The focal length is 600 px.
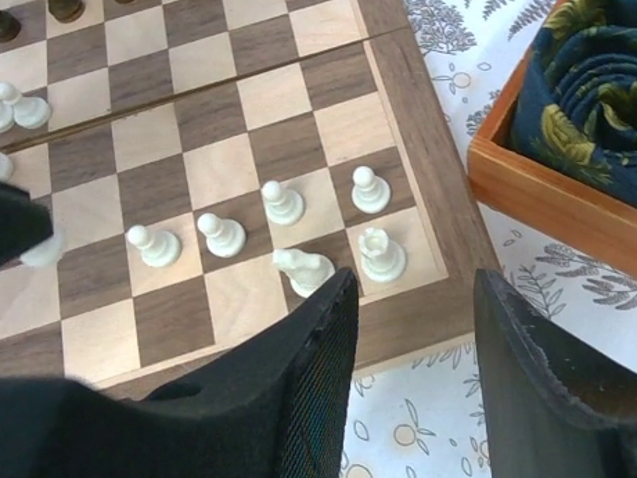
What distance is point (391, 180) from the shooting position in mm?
251

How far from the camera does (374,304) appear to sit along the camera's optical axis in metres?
0.235

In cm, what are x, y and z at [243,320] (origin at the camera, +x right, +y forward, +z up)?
(-2.9, 24.7, -3.2)

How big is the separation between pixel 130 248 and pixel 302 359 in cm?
19.6

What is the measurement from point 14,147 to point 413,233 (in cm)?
19.6

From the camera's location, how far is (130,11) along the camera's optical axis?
0.319m

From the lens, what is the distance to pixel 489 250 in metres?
0.230

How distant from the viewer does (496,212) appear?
0.260 m

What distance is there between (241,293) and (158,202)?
2.31 inches

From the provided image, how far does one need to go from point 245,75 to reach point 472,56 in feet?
0.369

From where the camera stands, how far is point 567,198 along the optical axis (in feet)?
0.686

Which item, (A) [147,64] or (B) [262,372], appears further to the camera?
(A) [147,64]

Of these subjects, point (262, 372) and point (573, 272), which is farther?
point (573, 272)

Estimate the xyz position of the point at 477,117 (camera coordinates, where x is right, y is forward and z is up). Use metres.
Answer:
(0.076, 0.279, 0.059)

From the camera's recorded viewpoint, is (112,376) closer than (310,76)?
Yes

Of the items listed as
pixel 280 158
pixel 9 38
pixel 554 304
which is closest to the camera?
pixel 554 304

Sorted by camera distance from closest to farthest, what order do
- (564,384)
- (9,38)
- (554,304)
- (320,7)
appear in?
(564,384) < (554,304) < (320,7) < (9,38)

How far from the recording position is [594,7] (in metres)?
0.221

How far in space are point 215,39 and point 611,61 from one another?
0.186 m

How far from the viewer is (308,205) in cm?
25.6

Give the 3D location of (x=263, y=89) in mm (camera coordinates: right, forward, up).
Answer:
(-24, 282, 69)

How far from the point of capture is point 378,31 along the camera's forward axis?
278 mm

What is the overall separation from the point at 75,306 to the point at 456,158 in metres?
0.169
